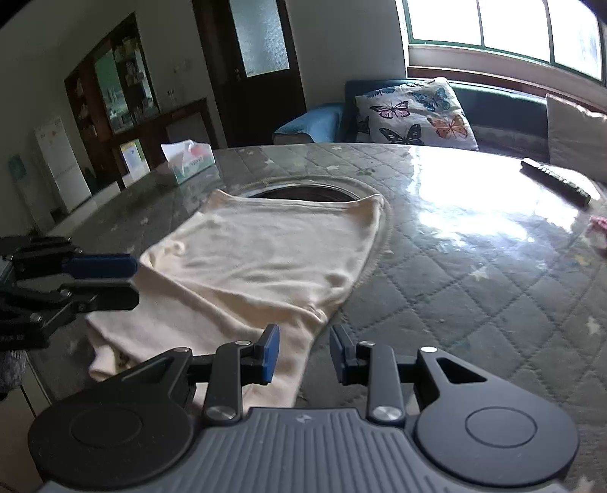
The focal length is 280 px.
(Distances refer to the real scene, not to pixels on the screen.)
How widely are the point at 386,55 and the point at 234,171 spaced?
1637mm

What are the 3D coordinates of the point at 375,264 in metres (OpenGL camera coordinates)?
(0.073, -0.002, -0.279)

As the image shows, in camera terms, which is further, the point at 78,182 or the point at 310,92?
the point at 78,182

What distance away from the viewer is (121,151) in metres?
3.373

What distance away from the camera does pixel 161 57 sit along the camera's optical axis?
1.957m

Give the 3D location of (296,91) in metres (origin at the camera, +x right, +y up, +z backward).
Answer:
(-0.056, 1.323, -1.892)

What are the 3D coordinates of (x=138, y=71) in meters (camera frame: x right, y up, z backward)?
(-1.978, 2.294, -2.349)

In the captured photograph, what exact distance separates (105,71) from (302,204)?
4.626 m

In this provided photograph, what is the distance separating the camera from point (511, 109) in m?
1.172

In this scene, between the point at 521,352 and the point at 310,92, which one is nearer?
the point at 521,352

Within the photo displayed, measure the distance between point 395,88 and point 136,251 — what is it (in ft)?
5.285

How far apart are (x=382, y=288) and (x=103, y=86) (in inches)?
196.88

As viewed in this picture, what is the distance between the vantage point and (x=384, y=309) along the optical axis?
23.4cm

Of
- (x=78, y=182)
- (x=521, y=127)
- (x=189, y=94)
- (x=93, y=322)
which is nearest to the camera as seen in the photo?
(x=93, y=322)

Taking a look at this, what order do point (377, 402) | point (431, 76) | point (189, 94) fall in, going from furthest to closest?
point (189, 94), point (431, 76), point (377, 402)

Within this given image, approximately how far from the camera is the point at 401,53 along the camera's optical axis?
1.401m

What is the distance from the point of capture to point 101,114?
3.043m

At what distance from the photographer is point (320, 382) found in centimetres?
19.3

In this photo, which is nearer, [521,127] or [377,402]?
[377,402]

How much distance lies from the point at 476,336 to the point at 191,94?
281.7 centimetres

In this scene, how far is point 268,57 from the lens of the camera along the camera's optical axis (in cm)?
203.2

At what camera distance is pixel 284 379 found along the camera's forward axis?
0.636 ft

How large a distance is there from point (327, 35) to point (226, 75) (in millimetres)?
1081
